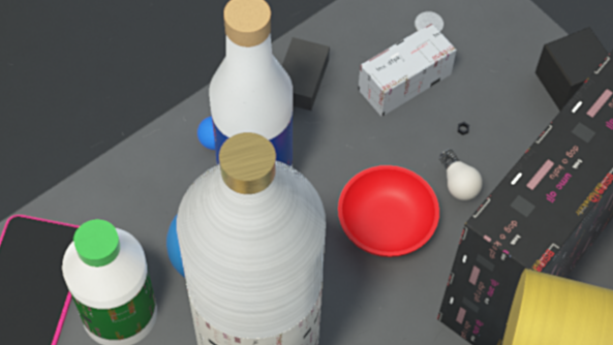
the bulb @ [460, 177] distance from viewpoint: 965mm.
depth at the surface at [414, 93]: 1027mm.
more distant: the surface at [553, 310] or the phone @ [19, 309]: The phone @ [19, 309].
